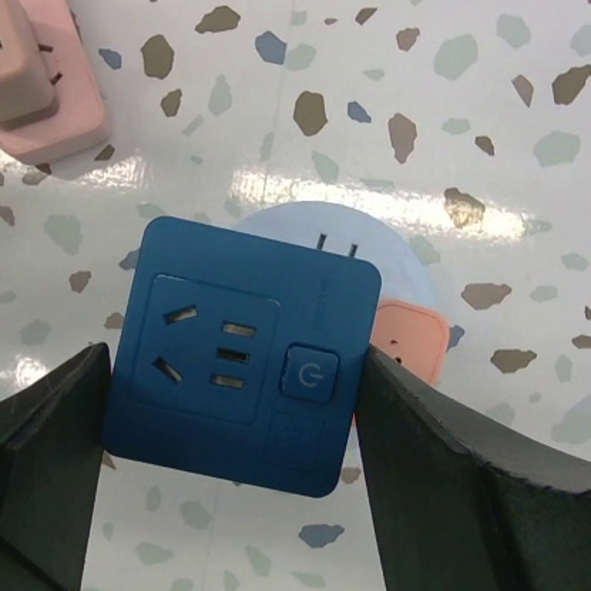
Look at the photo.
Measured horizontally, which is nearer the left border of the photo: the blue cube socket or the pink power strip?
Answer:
The pink power strip
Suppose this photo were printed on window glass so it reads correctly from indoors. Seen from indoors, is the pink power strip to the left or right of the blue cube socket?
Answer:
Left
